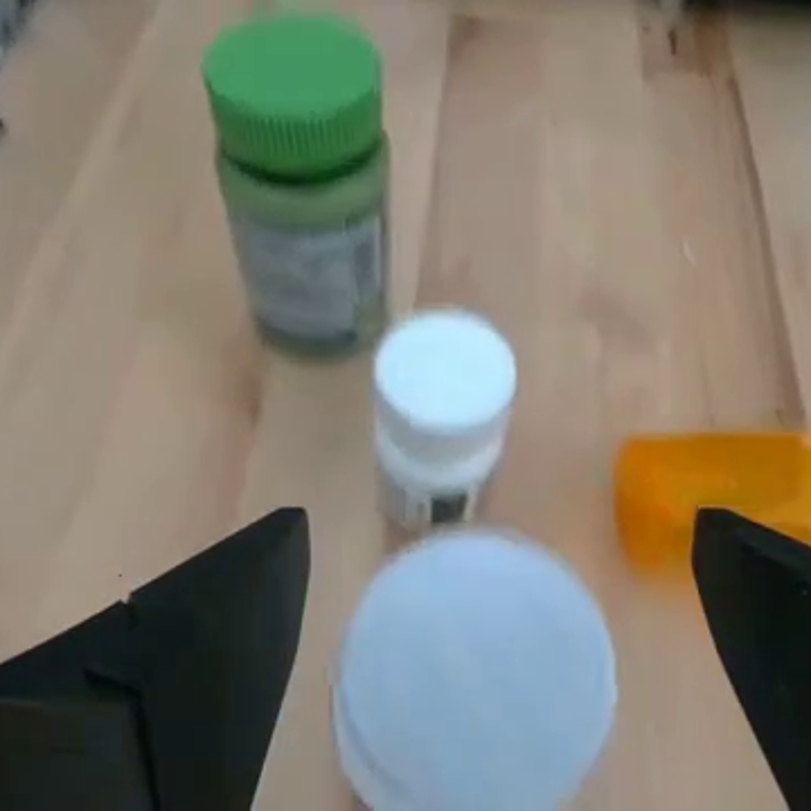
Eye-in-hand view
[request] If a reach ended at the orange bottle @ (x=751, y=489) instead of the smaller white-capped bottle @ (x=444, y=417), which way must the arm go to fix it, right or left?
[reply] Left
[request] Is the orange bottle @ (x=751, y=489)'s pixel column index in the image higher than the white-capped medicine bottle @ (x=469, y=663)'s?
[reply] Yes
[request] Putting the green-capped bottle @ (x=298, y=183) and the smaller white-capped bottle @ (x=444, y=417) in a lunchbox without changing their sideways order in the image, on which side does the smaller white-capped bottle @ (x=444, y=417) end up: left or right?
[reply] Right
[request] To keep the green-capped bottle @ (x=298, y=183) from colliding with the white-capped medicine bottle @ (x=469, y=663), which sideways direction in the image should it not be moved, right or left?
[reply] Right
